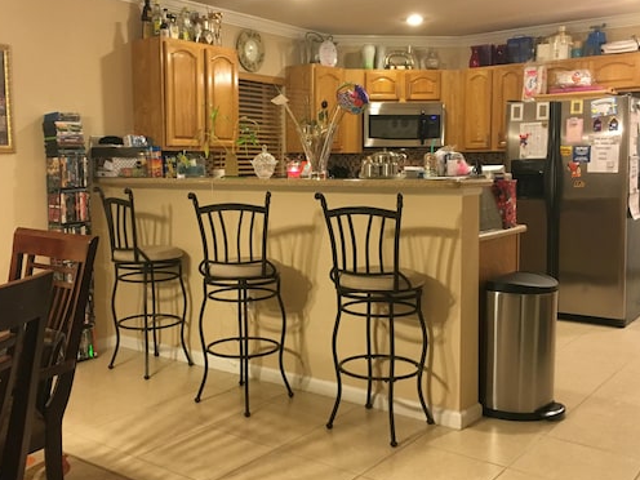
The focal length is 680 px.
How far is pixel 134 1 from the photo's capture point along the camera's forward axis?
4.74 metres

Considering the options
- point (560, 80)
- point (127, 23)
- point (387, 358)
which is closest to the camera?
point (387, 358)

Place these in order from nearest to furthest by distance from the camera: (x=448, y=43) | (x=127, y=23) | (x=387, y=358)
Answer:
(x=387, y=358) < (x=127, y=23) < (x=448, y=43)

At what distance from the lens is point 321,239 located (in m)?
3.58

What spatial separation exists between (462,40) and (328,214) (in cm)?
437

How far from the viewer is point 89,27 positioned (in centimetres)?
446

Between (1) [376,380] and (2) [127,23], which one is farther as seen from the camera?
(2) [127,23]

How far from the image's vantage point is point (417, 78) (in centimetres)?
662

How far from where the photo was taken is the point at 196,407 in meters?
3.48

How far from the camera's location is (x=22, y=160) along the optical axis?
412 centimetres

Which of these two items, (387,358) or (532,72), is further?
(532,72)

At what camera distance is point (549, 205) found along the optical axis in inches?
209

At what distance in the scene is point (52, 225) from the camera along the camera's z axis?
416 cm

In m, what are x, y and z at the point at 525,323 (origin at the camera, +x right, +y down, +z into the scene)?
(0.98, 0.40, 3.29)

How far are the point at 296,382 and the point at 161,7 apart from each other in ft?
9.56

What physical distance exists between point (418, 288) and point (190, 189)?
176cm

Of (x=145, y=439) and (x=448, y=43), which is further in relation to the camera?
(x=448, y=43)

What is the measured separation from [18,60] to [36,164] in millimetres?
646

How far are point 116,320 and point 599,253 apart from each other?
3535 millimetres

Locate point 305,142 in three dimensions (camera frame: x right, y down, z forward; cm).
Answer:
(-9, -56, 387)

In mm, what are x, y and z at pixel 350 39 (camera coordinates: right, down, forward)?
(298, -1977, 6645)

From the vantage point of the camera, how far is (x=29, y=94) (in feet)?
13.5

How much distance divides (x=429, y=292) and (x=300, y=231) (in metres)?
0.81
